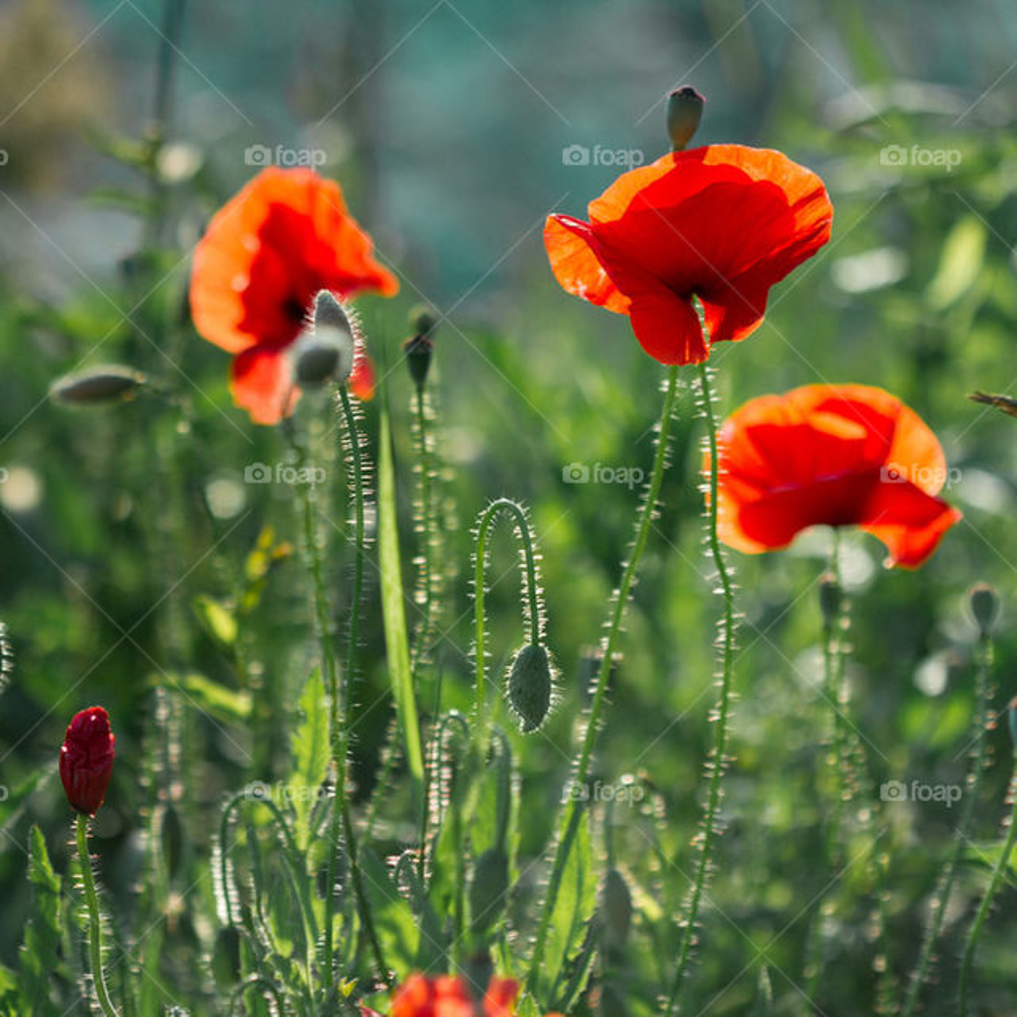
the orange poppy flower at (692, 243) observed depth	512 millimetres.
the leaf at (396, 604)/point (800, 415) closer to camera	The leaf at (396, 604).
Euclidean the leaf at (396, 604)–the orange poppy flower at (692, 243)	110 millimetres.
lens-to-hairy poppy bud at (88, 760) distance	476 millimetres.
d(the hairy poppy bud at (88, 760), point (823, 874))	263 millimetres.
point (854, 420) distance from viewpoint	588 millimetres.
